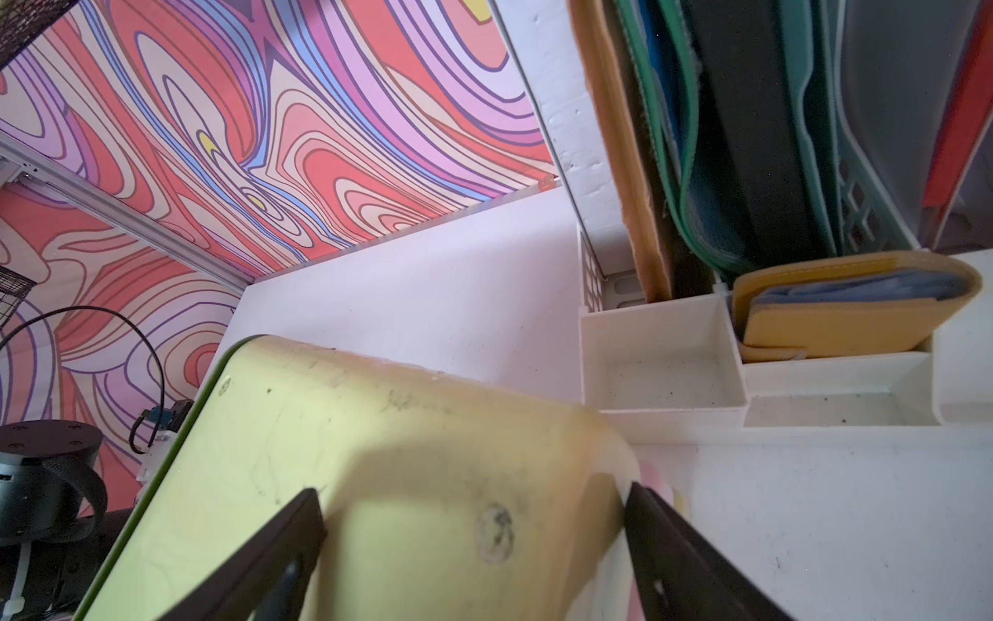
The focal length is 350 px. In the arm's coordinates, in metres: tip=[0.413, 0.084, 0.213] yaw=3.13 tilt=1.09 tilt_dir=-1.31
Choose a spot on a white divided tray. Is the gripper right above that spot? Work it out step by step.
White divided tray: pixel (667, 378)
Going straight down, the gripper lands at: (482, 509)
Gap right in the image ≈ 0.060 m
Gap up in the image ≈ 0.096 m
Image right, in the arm's axes = (cos(yaw), sin(yaw)) = (cos(3.13), sin(3.13)) = (-1.000, 0.012)
Image up, in the arm's axes = (-sin(yaw), cos(yaw)) = (-0.012, -1.000)
Move = gap right × image right + gap up × image up = 0.060 × (-1.000, 0.012) + 0.096 × (-0.012, -1.000) = (-0.061, -0.095) m
Goal = tip + move = (0.413, 0.084) + (-0.061, -0.095) = (0.352, -0.011) m
Length of the move = √((-0.061)² + (-0.095)²) = 0.113 m
Lined up (within 0.02 m)? 0.113 ≥ 0.02, so no
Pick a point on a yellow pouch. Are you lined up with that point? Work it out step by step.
Yellow pouch: pixel (822, 328)
Going straight down, the gripper lands at: (482, 509)
Gap right in the image ≈ 0.128 m
Gap up in the image ≈ 0.076 m
Image right, in the arm's axes = (cos(yaw), sin(yaw)) = (cos(3.13), sin(3.13)) = (-1.000, 0.012)
Image up, in the arm's axes = (-sin(yaw), cos(yaw)) = (-0.012, -1.000)
Move = gap right × image right + gap up × image up = 0.128 × (-1.000, 0.012) + 0.076 × (-0.012, -1.000) = (-0.129, -0.074) m
Goal = tip + move = (0.413, 0.084) + (-0.129, -0.074) = (0.284, 0.010) m
Length of the move = √((-0.129)² + (-0.074)²) = 0.149 m
Lined up (within 0.02 m)? 0.149 ≥ 0.02, so no
